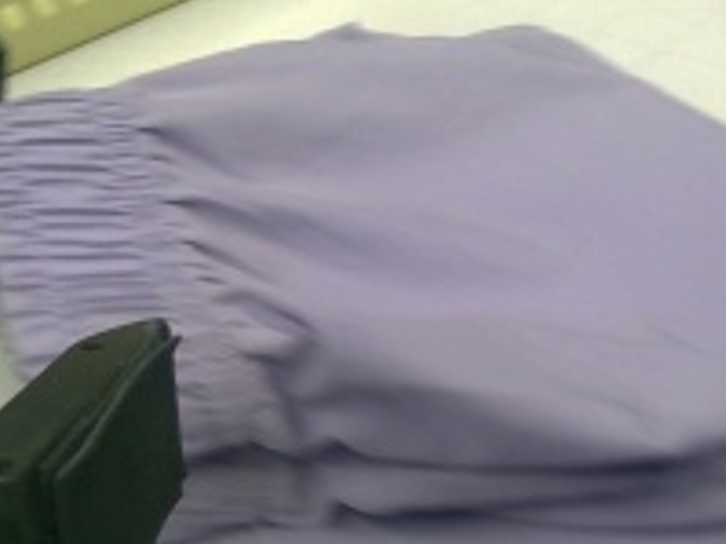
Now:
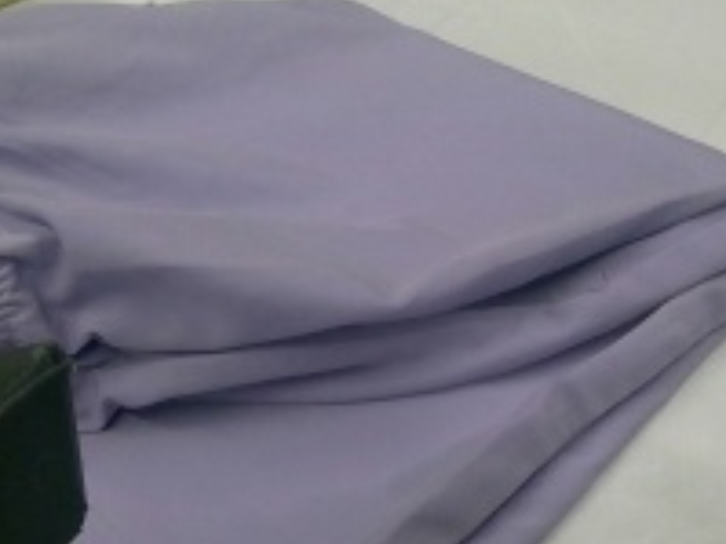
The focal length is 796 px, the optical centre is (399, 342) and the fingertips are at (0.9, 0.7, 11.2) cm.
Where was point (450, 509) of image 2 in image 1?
out of view
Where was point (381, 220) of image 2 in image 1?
[629, 325]
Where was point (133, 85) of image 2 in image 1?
[358, 137]
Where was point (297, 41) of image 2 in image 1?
[520, 92]
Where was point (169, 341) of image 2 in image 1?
[416, 454]
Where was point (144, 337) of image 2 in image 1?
[389, 447]
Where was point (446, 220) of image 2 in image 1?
[701, 332]
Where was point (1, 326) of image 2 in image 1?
[244, 420]
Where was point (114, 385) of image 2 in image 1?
[345, 485]
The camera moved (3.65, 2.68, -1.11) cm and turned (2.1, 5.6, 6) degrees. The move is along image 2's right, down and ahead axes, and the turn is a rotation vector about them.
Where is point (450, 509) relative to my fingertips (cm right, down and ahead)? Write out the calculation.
In image 1: out of view, so can't triangulate
Depth by eye ≈ 14.1 cm
Right of the camera = (x - centre x) · depth / focal length = (450 - 399) · 14.1 / 796 = 0.9 cm
Down from the camera = (y - centre y) · depth / focal length = (509 - 342) · 14.1 / 796 = 3.0 cm
From the fingertips = (right, down, depth) - fingertips = (0.9, 3.0, 14.1) - (0.9, 0.7, 11.2) = (0.0, 2.3, 2.9) cm
Between the fingers? no
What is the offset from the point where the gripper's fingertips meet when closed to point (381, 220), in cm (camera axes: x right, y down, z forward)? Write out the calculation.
In image 1: (629, 325)
Lens distortion: small
With the camera's turn undone = (629, 325) rotated by (-2.1, -5.6, -6) degrees = (545, 335)
Shift in x = 545 - 381 = 164 px
Pixels from centre = 545 - 399 = 146 px
Depth = (focal length · move right - pixels from centre · move ahead) / shift = (796 · 3.65 - 146 · (-1.11)) / 164 = (2905.4 - (-162.06)) / 164 = 3067.46 / 164 = 18.7 cm
Right of the camera = (x - centre x) · depth / focal length = (381 - 399) · 18.7 / 796 = -0.4 cm
Down from the camera = (y - centre y) · depth / focal length = (220 - 342) · 18.7 / 796 = -2.9 cm
From the fingertips = (right, down, depth) - fingertips = (-0.4, -2.9, 18.7) - (0.9, 0.7, 11.2) = (-1.3, -3.6, 7.5) cm
Between the fingers? no
